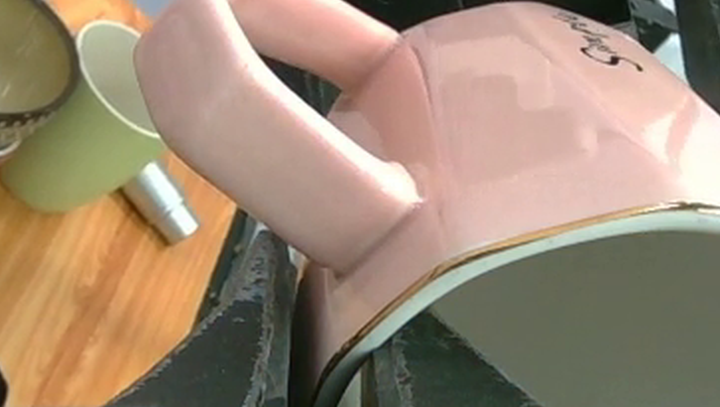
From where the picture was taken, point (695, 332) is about 13 cm away.
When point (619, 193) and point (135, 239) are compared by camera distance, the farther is point (135, 239).
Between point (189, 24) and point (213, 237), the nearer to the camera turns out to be point (189, 24).
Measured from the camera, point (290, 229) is 10 cm away.
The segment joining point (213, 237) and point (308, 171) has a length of 54 cm.
